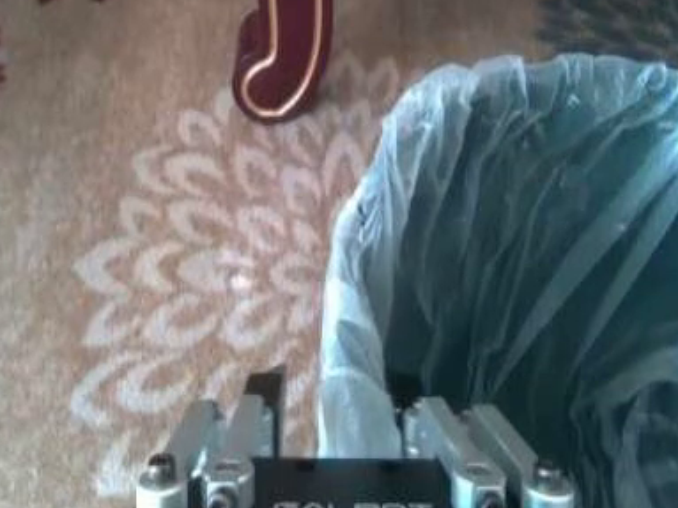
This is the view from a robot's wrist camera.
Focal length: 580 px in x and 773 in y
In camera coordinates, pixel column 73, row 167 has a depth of 0.57 metres.
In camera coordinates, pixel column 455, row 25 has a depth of 0.71 metres.
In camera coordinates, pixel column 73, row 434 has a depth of 0.45 metres.
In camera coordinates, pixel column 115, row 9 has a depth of 0.70 metres.
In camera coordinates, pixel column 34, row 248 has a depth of 0.52 metres.
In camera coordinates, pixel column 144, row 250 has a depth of 0.53 metres.
